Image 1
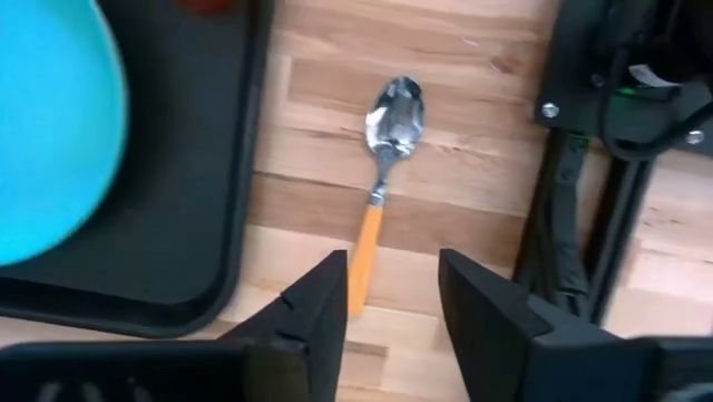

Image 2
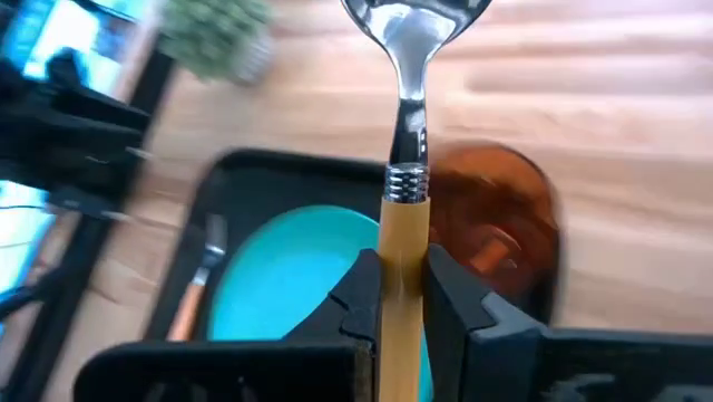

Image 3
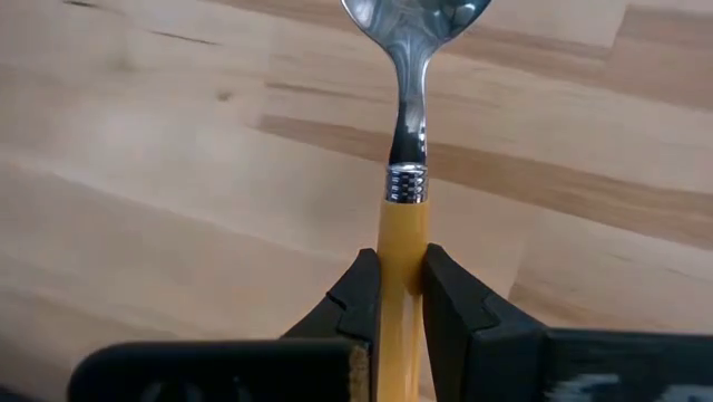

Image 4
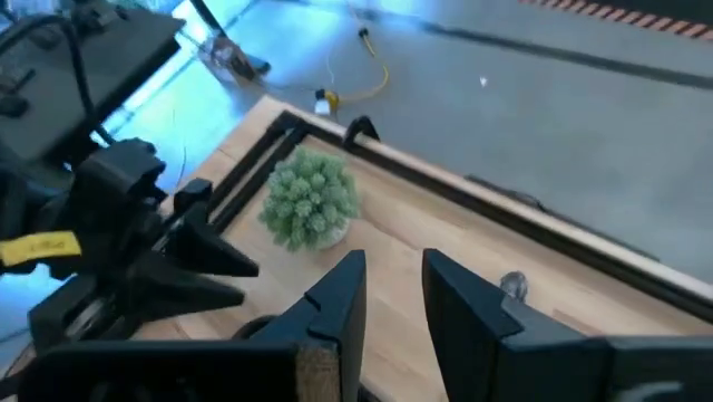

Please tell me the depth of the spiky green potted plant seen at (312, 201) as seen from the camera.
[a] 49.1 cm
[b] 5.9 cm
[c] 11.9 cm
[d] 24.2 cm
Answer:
a
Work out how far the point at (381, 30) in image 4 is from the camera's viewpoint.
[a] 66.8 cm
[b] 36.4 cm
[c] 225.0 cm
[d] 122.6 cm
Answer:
c
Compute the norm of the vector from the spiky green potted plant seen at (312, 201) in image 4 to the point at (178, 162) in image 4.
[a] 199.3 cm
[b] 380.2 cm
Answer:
a
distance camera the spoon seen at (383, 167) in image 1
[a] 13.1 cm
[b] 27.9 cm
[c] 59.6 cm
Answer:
b
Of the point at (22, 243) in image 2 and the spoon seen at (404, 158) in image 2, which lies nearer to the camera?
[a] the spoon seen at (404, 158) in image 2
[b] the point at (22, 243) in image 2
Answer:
a
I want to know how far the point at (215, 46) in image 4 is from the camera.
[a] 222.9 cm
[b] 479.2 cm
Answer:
a
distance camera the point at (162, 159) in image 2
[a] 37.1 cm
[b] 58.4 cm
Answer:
b
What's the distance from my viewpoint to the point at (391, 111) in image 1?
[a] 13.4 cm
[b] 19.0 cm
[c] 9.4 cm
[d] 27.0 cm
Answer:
d
